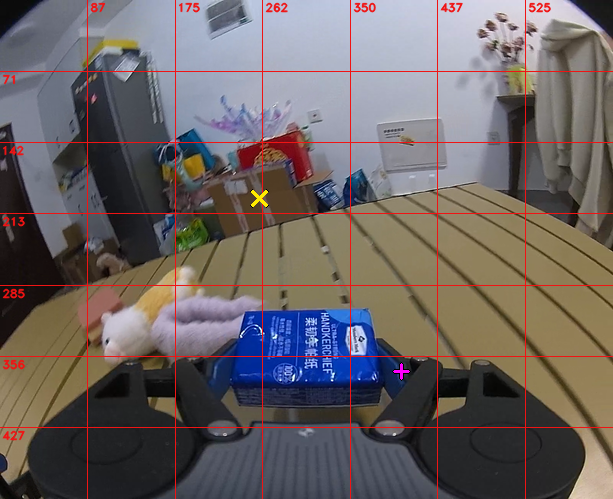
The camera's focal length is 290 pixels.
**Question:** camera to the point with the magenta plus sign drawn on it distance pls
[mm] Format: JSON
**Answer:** {"estimate_mm": 98}

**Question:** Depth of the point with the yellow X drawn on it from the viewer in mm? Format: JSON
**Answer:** {"estimate_mm": 1445}

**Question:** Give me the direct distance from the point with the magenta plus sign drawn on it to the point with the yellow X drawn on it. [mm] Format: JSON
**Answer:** {"estimate_mm": 1449}

